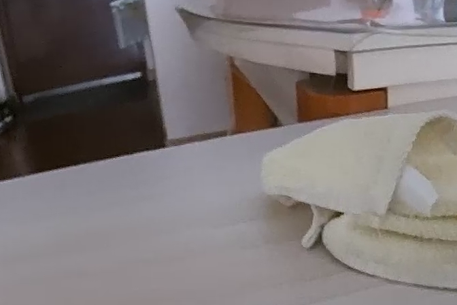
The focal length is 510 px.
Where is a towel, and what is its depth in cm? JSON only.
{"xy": [346, 169], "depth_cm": 28.7}
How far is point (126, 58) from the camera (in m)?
3.22
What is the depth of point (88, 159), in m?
2.18
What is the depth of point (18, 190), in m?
0.44
